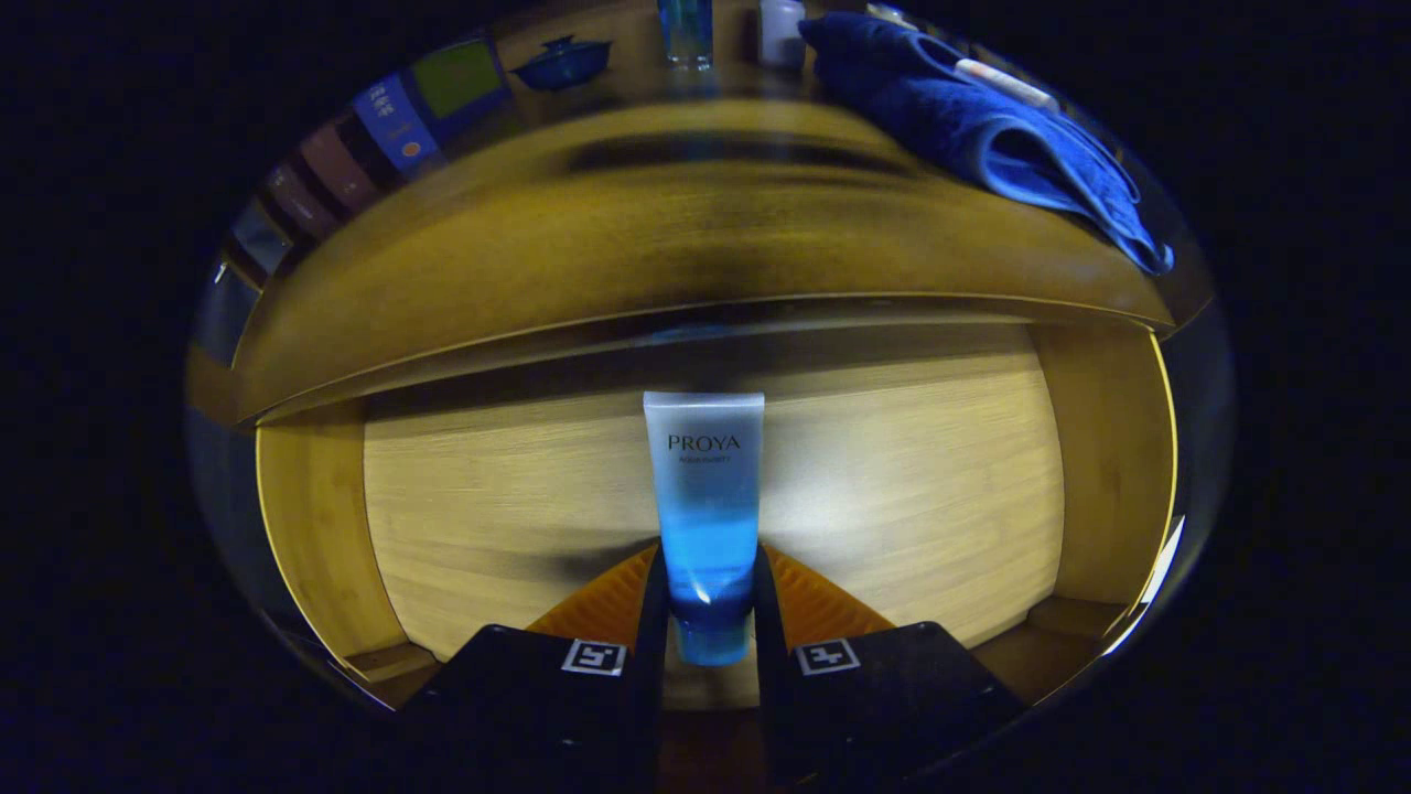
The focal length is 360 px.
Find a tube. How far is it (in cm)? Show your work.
Position in the image: (706, 517)
Edge pixels: (659, 529), (758, 530)
Size in pixels = √((758 - 659)² + (530 - 529)²) = 99 px
Real size ≈ 3.2 cm
Depth = focal length × real size / size in pixels = 360 × 3.2 / 99 = 11.6 cm
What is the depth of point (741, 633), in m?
0.116
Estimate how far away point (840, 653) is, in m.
0.061
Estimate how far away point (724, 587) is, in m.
0.112
